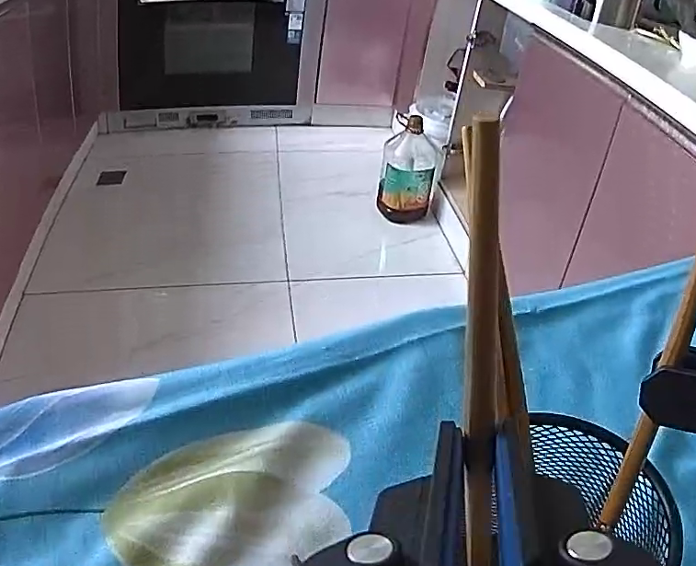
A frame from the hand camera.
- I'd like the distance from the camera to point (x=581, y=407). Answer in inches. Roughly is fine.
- 13 in
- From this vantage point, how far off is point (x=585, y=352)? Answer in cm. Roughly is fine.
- 37 cm
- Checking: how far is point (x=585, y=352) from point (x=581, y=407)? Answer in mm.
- 53 mm
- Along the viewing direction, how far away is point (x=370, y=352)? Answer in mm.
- 346 mm
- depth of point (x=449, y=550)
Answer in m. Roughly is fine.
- 0.08 m
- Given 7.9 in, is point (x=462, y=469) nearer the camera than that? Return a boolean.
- true
